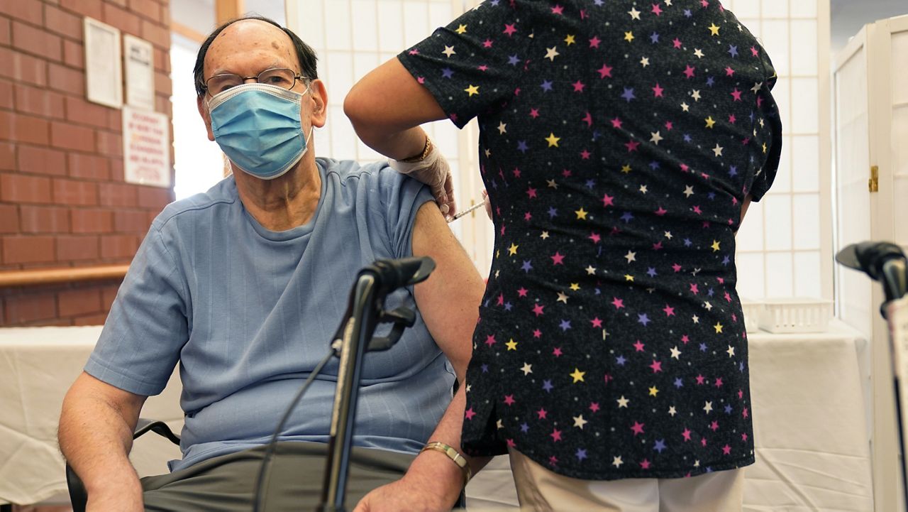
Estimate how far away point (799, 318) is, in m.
1.794
